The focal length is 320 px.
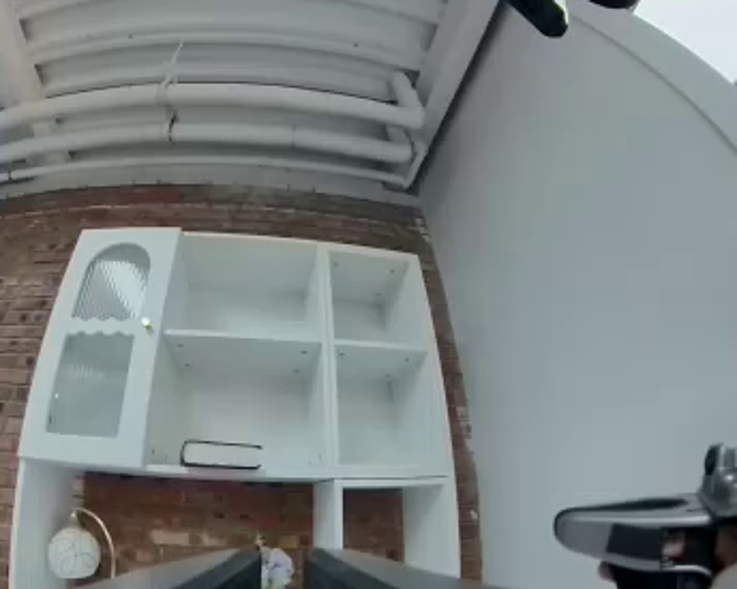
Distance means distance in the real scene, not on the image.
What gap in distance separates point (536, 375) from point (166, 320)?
1044mm

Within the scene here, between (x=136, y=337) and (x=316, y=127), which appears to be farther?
(x=316, y=127)

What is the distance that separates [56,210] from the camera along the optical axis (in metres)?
1.099

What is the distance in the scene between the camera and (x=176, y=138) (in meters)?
1.163

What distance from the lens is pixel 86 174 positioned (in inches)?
48.74

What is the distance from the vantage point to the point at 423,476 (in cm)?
66.7

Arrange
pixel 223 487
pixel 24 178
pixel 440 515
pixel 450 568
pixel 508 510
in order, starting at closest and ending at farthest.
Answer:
pixel 450 568, pixel 440 515, pixel 223 487, pixel 508 510, pixel 24 178

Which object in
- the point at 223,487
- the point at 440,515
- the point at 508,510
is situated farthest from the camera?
the point at 508,510

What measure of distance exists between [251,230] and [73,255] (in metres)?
0.734

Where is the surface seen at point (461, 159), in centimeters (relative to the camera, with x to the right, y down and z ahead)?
(41.5, -59.5, 148.1)

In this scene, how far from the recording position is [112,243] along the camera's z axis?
72.5cm

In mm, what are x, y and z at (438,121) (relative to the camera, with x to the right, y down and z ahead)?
(338, -804, 1538)

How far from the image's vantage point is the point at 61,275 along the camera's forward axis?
929mm

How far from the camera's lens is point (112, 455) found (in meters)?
0.441

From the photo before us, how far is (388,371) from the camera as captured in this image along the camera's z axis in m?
0.954

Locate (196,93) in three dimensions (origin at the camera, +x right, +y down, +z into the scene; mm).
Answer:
(-577, -792, 1071)

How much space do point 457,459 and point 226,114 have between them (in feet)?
5.264

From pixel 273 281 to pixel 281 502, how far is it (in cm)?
69.3

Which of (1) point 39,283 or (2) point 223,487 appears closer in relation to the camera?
(2) point 223,487

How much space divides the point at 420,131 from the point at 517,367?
1.113 meters

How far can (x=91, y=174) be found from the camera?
1.245 metres

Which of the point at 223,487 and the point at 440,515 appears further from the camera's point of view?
the point at 223,487

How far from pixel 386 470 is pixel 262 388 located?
1.466ft
